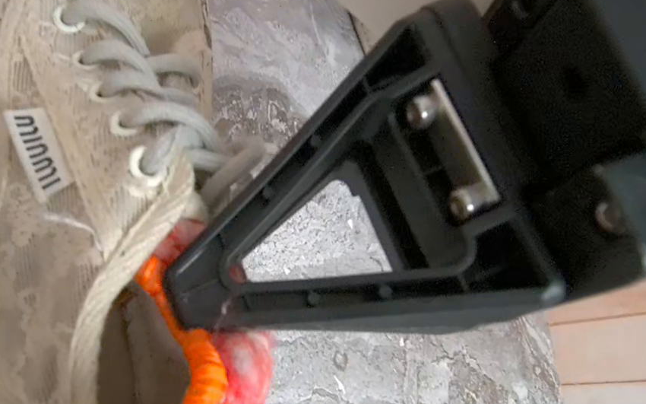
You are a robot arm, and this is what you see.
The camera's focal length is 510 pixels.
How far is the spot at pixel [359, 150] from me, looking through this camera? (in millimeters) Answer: 129 millimeters
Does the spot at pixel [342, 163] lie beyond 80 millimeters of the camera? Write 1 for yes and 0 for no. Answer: 1
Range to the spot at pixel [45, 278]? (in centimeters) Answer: 12 centimeters
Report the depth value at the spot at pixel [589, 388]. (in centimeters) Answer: 67 centimeters
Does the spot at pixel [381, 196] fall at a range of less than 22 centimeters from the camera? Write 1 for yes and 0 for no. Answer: 1
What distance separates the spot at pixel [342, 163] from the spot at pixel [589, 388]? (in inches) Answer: 26 inches
